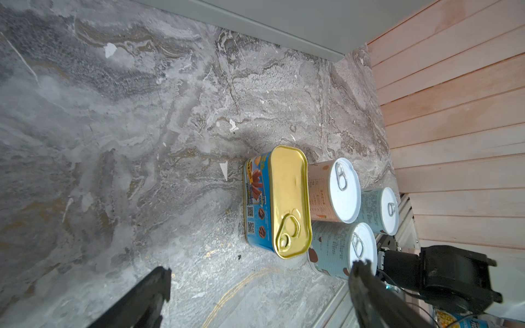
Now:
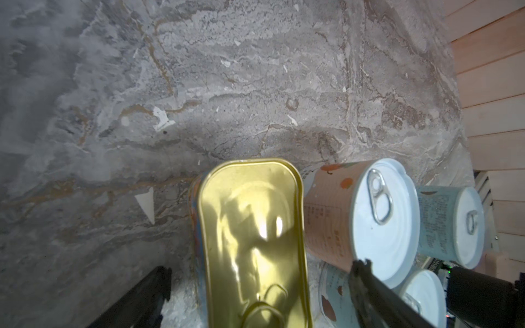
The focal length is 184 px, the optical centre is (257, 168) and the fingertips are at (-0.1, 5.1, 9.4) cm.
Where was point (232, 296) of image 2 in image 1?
[279, 207]
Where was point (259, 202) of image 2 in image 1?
[289, 167]
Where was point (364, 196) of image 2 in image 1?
[334, 174]
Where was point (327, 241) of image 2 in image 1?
[316, 198]
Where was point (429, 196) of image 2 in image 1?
[368, 192]
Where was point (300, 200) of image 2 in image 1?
[305, 171]
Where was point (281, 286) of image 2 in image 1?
[297, 210]
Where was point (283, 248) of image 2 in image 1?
[299, 192]
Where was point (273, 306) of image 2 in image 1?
[295, 217]
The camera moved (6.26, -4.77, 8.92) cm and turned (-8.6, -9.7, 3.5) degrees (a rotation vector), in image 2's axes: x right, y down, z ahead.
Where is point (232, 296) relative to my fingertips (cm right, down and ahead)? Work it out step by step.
Match in image 1: (279, 207)
Lens distortion: small
With the camera's turn undone = (279, 207) rotated by (8.6, 9.7, -3.5) degrees = (312, 177)
Disparity in y = 177 - 296 = -119 px
Pixels from centre = 177 - 168 = 9 px
Depth = (focal length · move down - pixels from centre · move ahead) / disparity = (184 · (-4.77) - 9 · 8.92) / (-119) = (-877.68 - 80.28) / (-119) = -957.96 / (-119) = 8.1 cm
Right of the camera ≈ -1.1 cm
Down from the camera ≈ 5.2 cm
Offset = (right, down, depth) - fingertips = (-1.1, 5.2, 8.1) - (-0.1, 5.1, 9.4) = (-1.0, 0.1, -1.3) cm
If I closed now, would that point be between the fingertips? yes
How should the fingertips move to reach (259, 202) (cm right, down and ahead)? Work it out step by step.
Match in image 1: (289, 167)
Lens distortion: small
With the camera's turn undone = (289, 167) rotated by (8.6, 9.7, -3.5) degrees = (322, 135)
Disparity in y = 135 - 202 = -67 px
Pixels from centre = 135 - 168 = -33 px
Depth = (focal length · move down - pixels from centre · move ahead) / disparity = (184 · (-4.77) - (-33) · 8.92) / (-67) = (-877.68 - (-294.36)) / (-67) = -583.32 / (-67) = 8.7 cm
Right of the camera = (x - centre x) · depth / focal length = (259 - 257) · 8.7 / 184 = 0.1 cm
Down from the camera = (y - centre y) · depth / focal length = (202 - 168) · 8.7 / 184 = 1.6 cm
Offset = (right, down, depth) - fingertips = (0.1, 1.6, 8.7) - (-0.1, 5.1, 9.4) = (0.2, -3.5, -0.7) cm
If I closed now, would that point be between the fingertips? no
